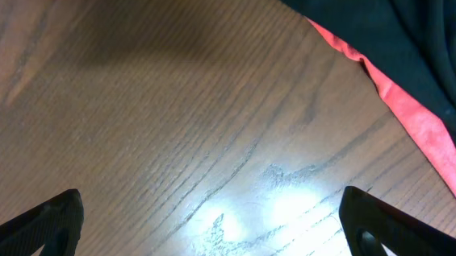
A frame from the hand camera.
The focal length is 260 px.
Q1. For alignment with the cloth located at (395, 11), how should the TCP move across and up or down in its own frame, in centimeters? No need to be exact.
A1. Move 13 cm to the right and 6 cm up.

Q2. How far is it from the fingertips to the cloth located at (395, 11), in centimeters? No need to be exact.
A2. 19 cm away.

